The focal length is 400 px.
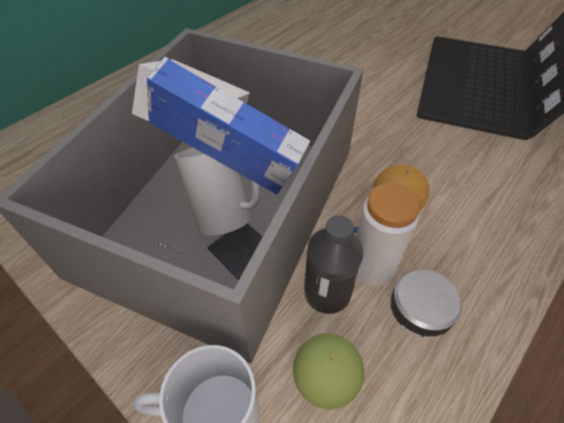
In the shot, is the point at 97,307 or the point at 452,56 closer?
the point at 97,307

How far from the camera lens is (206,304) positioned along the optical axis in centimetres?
40.0

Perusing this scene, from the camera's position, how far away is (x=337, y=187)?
675 millimetres

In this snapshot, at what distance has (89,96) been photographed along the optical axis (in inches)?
32.63

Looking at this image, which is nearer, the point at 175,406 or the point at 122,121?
the point at 175,406

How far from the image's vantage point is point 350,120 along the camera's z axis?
2.038ft

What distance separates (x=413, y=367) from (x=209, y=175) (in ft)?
1.154

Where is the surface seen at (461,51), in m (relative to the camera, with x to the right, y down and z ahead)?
(0.400, -0.357, 0.904)

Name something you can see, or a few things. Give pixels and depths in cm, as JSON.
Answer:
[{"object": "tile", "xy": [236, 248], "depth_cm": 59.1}, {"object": "mug", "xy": [215, 193], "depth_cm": 54.2}, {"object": "can", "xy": [426, 303], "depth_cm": 50.9}]

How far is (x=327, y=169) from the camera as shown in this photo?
1.868ft

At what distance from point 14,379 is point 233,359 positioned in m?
1.168

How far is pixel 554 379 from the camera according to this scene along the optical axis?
1.226 m

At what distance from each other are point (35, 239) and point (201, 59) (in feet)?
1.276

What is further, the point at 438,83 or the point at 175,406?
the point at 438,83

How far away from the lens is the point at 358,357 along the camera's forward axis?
0.442 metres

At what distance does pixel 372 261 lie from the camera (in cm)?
51.0

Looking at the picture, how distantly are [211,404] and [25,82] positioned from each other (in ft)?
2.207

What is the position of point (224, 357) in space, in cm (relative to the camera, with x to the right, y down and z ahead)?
(-6.1, 15.5, 42.9)
